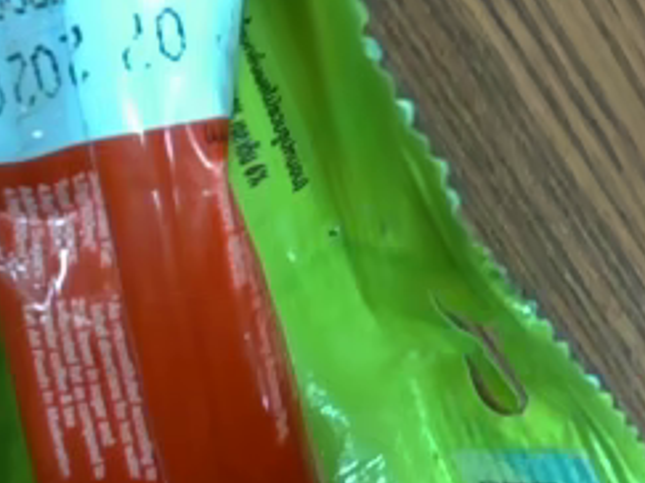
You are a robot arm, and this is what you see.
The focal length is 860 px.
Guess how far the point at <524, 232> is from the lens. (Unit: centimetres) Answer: Roughly 11.8 cm
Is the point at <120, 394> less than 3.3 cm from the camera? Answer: No
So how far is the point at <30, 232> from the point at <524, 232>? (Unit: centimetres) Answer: Roughly 7.1 cm
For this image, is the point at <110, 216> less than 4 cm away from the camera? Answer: No
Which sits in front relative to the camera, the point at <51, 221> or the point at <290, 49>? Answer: The point at <51, 221>
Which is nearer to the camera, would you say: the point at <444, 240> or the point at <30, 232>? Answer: The point at <30, 232>
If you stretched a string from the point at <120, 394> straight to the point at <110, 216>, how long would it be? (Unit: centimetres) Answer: Roughly 1.5 cm
